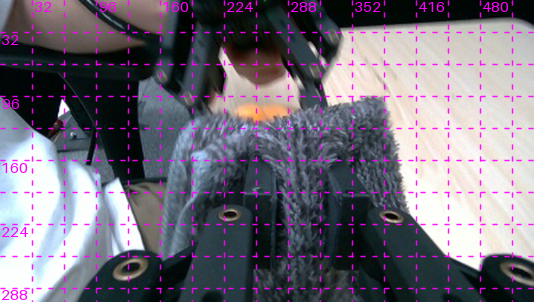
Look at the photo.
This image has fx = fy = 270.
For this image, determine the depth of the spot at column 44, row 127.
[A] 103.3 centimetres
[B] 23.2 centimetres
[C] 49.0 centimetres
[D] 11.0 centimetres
[A]
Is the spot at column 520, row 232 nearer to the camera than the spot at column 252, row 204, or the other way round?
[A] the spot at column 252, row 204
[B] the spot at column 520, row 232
[A]
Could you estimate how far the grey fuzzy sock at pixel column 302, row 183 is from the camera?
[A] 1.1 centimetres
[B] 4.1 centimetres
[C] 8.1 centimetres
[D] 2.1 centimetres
[C]
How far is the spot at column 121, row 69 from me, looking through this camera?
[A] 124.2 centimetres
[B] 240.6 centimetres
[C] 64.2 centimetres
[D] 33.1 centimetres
[D]
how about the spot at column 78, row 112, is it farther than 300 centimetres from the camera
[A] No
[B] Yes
[A]
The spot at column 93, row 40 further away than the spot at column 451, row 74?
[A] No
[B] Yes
[A]
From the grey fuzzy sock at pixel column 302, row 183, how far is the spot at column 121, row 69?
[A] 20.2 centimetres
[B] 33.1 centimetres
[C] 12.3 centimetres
[B]
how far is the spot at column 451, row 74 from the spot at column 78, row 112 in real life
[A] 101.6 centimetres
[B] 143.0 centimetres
[B]
